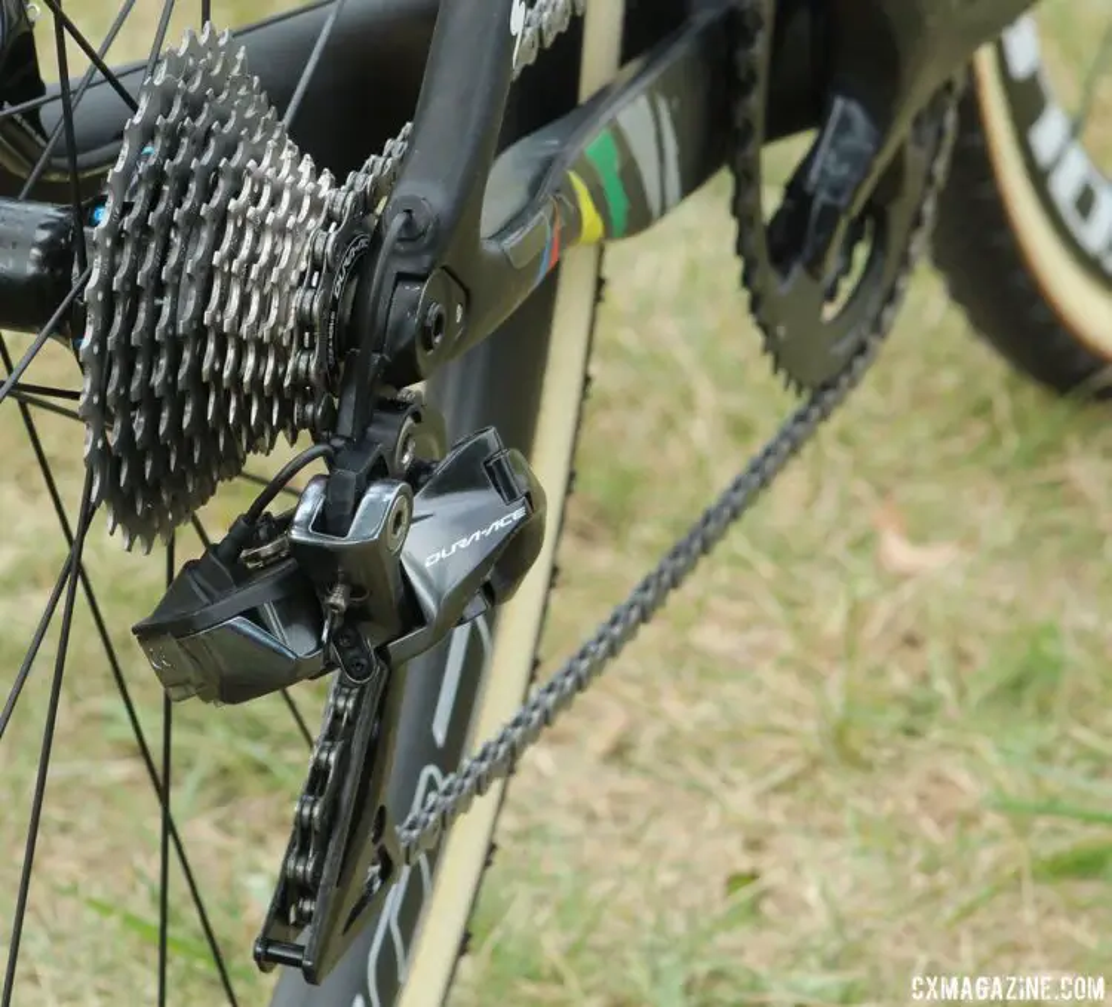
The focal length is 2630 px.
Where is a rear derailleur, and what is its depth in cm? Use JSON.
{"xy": [356, 628], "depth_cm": 65.4}
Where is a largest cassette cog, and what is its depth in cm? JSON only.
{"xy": [196, 289], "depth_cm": 62.8}
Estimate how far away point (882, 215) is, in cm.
93.0
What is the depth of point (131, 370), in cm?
63.0
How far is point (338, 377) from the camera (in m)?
0.668
